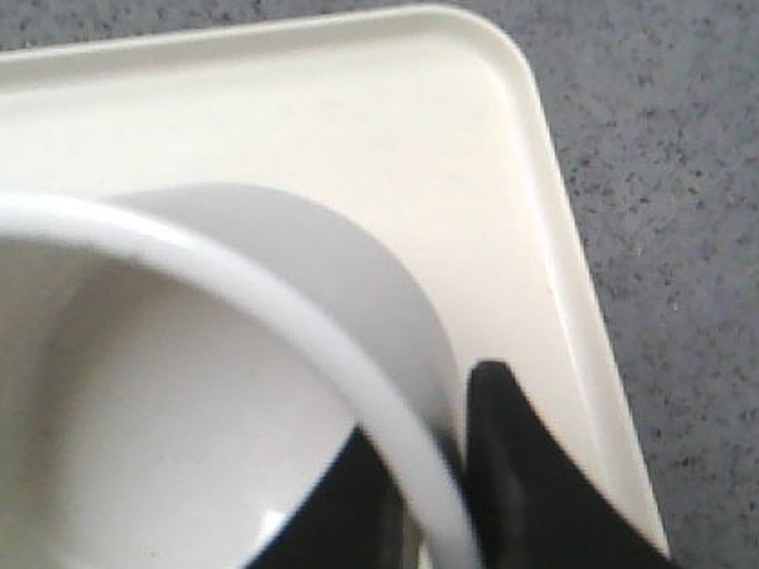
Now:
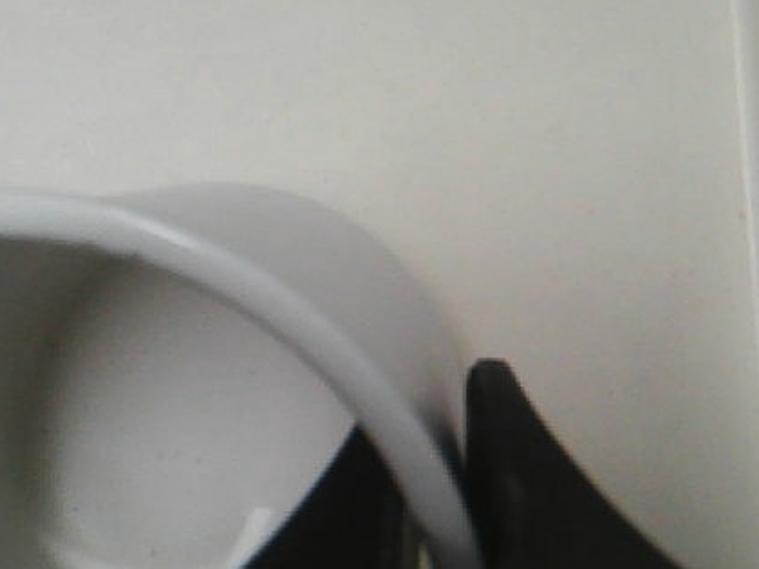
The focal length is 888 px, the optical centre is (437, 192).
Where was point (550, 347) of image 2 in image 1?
hidden
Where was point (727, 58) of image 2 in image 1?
[516, 175]
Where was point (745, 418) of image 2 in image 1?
[582, 448]
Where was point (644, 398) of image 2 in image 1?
hidden
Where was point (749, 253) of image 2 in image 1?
[560, 319]
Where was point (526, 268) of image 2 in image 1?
hidden
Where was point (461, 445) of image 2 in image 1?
on the gripper
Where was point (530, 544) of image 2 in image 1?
on the gripper
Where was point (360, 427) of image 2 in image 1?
on the gripper
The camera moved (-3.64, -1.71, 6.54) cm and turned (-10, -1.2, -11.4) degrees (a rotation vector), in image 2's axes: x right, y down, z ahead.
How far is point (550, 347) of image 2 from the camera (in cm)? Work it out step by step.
Match in image 1: hidden, so can't triangulate
Estimated depth ~ 21.6 cm
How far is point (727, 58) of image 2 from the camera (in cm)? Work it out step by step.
Match in image 1: (516, 175)
Lens distortion: small
Without the rotation = (516, 175) rotated by (10, 1.2, 11.4) degrees = (554, 37)
Shift in x = 554 - 727 = -173 px
Pixels from centre = 554 - 437 = 117 px
Depth = (focal length * move right - pixels from centre * move ahead) / shift = (888 * (-3.64) - 117 * 6.54) / (-173) = (-3232.32 - 765.18) / (-173) = -3997.5 / (-173) = 23.1 cm
